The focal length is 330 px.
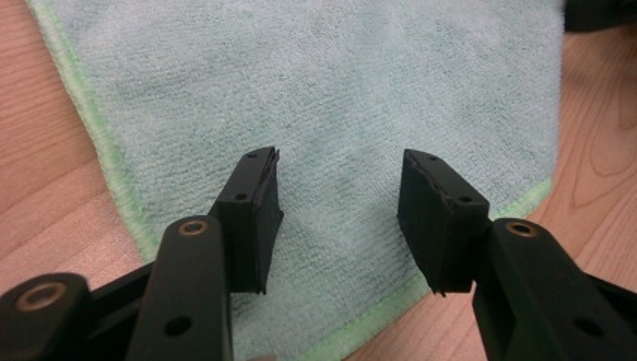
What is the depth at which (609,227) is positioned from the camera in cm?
14.8

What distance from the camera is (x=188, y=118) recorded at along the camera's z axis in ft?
0.334

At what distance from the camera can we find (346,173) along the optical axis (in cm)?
11.0

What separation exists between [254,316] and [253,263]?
0.023 m

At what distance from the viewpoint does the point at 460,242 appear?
71 millimetres

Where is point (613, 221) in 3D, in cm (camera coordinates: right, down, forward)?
(13.7, 1.9, 15.0)

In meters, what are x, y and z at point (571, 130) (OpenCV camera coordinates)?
(0.132, -0.026, 0.168)

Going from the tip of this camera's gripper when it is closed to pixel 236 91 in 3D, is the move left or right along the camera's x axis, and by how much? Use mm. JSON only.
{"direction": "left", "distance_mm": 32}

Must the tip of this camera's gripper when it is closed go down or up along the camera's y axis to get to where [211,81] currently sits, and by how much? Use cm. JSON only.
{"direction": "up", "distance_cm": 2.8}

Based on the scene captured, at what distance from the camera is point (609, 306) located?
5.1 cm

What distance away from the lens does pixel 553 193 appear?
14.8 centimetres

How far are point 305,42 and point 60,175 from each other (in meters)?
0.097

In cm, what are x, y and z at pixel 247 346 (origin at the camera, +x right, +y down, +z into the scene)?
(-1.8, 4.3, 8.4)

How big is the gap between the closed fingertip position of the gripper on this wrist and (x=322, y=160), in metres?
0.004

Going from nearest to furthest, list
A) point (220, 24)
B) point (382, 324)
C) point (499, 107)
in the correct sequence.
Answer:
point (382, 324) → point (220, 24) → point (499, 107)

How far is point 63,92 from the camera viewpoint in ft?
0.362

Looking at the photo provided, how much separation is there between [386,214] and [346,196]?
15 mm

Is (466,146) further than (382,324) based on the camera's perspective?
Yes

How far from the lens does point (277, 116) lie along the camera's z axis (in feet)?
0.364

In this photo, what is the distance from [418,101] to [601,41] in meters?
0.166

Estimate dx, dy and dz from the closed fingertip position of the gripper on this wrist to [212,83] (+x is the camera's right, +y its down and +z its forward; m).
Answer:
(-0.040, -0.028, 0.000)

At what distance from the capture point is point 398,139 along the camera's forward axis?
0.127 metres

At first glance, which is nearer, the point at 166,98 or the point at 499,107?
the point at 166,98

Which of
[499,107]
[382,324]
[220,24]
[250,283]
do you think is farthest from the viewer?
[499,107]

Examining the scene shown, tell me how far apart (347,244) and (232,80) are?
6.7 cm

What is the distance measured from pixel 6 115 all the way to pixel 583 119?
0.828 feet
